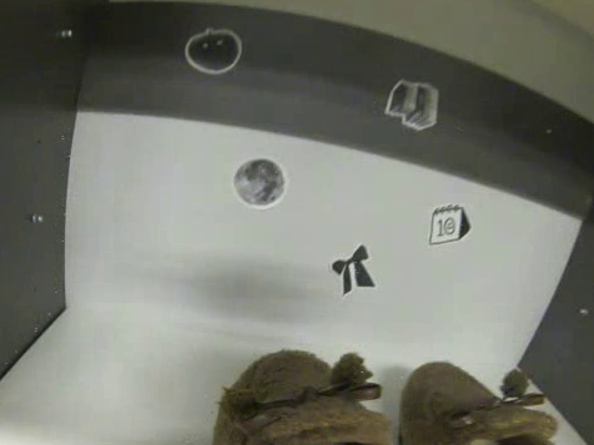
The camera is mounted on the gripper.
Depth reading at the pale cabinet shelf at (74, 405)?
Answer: 20.8 centimetres
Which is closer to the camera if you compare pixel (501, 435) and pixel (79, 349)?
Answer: pixel (501, 435)
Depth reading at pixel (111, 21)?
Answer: 25.6 centimetres
